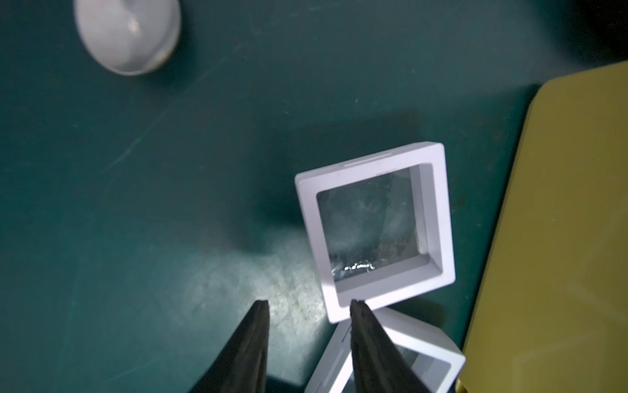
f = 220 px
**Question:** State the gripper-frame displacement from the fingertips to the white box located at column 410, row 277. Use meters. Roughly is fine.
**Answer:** Right by 0.05 metres, up by 0.00 metres and forward by 0.02 metres

